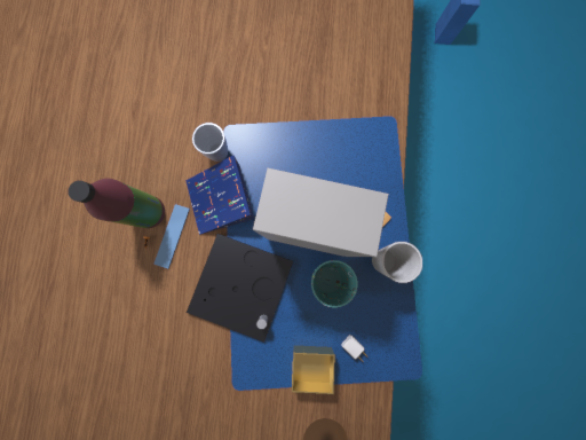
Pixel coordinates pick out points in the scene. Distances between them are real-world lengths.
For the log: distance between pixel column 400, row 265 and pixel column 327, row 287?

14.7 cm.

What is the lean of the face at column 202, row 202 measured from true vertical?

60 deg.

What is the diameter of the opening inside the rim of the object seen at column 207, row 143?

5.5 cm.

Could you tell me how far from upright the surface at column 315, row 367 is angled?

90 deg.

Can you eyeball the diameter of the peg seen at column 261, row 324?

1.8 cm.

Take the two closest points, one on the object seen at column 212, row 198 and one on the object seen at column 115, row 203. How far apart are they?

5.6 cm.

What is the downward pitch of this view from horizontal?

83 deg.

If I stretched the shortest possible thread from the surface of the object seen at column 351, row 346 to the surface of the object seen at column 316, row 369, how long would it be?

2.0 cm.

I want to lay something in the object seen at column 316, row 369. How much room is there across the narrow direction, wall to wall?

6.4 cm.

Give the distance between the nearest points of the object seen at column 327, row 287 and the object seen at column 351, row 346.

8.4 cm.

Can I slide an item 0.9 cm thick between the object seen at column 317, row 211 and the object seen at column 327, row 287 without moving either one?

Yes.

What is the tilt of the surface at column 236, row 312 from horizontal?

0 deg.

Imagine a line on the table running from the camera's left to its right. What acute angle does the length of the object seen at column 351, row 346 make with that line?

44 deg.

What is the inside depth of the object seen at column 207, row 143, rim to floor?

7.6 cm.

